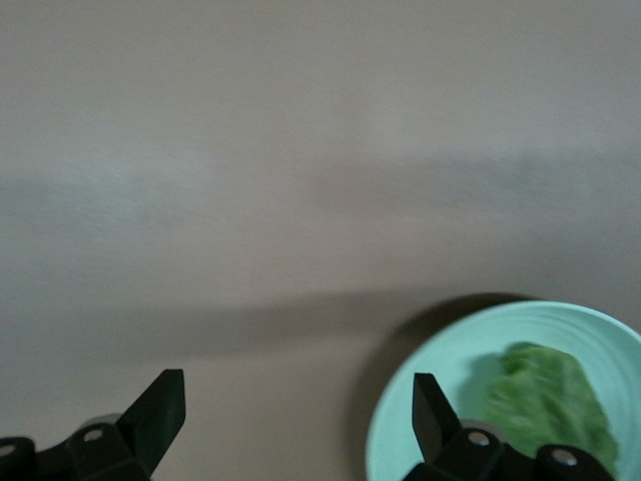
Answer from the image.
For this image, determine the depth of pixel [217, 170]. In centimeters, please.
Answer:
23.3 centimeters
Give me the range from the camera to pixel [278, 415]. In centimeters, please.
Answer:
25.7 centimeters
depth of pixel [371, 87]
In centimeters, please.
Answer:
22.8 centimeters
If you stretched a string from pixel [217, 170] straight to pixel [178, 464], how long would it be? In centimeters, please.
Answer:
19.8 centimeters
